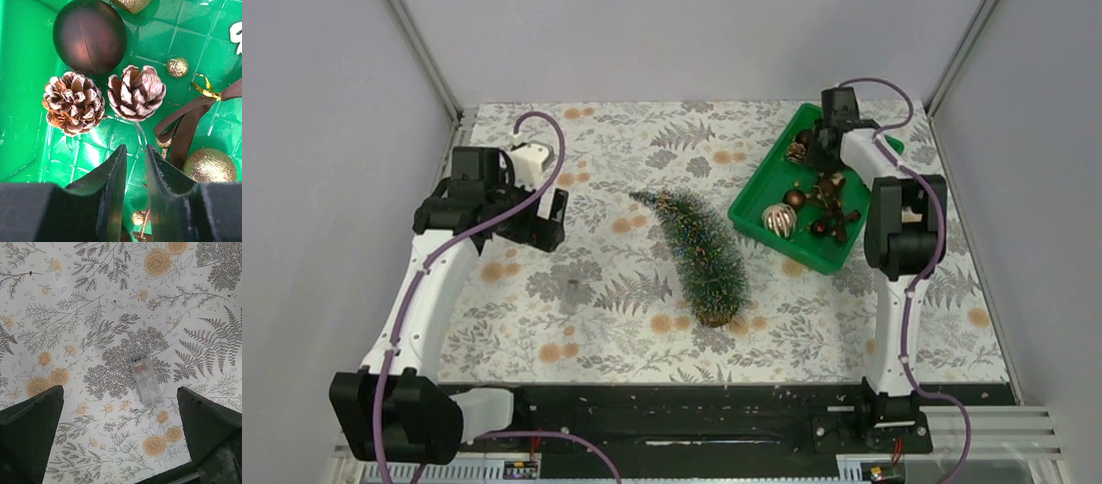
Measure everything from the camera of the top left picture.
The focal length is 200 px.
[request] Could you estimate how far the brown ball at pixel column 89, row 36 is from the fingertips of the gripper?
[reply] approx. 3.2 in
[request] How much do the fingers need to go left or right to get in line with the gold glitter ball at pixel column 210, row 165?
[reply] 2.1 in right
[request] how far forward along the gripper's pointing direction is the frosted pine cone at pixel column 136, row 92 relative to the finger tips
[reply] approx. 0.6 in
